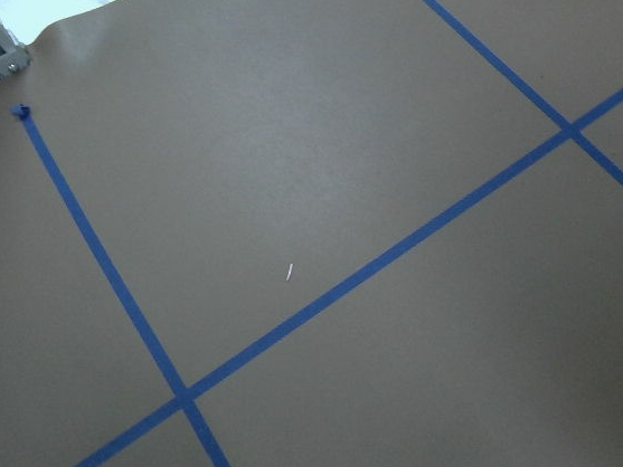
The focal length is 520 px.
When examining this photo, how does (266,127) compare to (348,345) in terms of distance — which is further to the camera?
(266,127)

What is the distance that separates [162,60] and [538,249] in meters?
0.395

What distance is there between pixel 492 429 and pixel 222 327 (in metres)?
0.214

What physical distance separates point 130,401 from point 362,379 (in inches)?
7.01

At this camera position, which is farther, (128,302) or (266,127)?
(266,127)

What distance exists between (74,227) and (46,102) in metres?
0.147

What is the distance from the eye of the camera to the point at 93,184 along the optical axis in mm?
472

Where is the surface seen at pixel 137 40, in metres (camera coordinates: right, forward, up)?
(-0.180, 0.534, 0.199)

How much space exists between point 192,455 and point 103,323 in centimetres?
12.9

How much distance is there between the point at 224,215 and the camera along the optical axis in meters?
0.449

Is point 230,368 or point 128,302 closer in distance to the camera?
point 230,368

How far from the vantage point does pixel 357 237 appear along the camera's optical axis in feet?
1.415

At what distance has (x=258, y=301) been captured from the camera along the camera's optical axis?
41.7 centimetres

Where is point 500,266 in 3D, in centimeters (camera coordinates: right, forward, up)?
(15.0, 41.1, -2.6)

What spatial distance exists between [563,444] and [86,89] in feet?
1.696

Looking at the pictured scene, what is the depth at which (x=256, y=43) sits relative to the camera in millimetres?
520

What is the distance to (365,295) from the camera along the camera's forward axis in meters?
0.412

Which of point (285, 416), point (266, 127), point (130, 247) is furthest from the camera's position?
point (266, 127)

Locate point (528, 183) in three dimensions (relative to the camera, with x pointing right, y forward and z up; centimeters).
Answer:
(18.3, 43.7, 4.2)

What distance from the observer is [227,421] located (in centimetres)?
38.4

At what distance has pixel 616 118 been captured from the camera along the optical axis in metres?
0.454

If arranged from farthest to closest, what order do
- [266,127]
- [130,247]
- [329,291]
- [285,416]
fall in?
[266,127] > [130,247] > [329,291] > [285,416]

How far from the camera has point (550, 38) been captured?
49.3cm
